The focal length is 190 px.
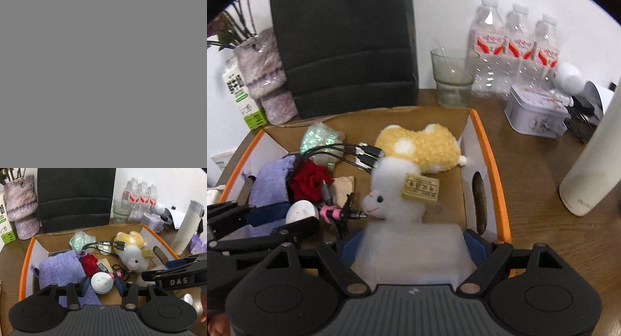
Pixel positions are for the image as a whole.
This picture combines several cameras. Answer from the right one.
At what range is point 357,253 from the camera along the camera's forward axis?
0.106 meters

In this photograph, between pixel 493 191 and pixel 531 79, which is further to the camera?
pixel 531 79

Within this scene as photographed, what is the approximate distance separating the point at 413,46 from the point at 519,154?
0.244m

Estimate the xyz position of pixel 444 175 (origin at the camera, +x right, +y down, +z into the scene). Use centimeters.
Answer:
(3.7, -1.2, 23.8)

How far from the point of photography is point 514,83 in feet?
1.050

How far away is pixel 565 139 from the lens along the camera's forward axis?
0.281 meters

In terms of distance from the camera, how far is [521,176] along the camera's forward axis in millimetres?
236

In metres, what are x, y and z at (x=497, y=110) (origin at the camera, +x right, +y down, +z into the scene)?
(0.160, -0.149, 0.332)

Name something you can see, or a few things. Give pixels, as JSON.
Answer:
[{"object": "translucent plastic box", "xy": [414, 254]}]

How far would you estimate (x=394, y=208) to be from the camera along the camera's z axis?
0.172 m

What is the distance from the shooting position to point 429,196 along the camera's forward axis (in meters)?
0.162

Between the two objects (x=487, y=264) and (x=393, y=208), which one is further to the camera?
(x=393, y=208)

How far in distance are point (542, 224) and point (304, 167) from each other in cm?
29.5

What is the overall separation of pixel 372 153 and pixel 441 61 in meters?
0.199

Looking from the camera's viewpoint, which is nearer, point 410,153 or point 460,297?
point 460,297

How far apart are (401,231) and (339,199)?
13.0 centimetres

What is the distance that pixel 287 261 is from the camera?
0.237ft

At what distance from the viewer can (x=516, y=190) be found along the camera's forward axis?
8.83 inches
